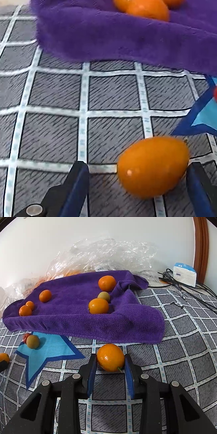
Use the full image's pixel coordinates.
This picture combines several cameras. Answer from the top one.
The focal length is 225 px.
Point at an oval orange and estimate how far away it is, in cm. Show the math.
Position in the image: (152, 166)
Opposite edges: (117, 177), (190, 156)
Apparent size = sqrt((190 - 117)**2 + (177 - 156)**2) = 76 px
Real size ~ 3.8 cm
Depth = focal length * real size / apparent size = 225 * 3.8 / 76 = 11.2 cm
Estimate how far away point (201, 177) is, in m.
0.098
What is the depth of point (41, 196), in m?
0.107
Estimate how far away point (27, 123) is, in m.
0.133
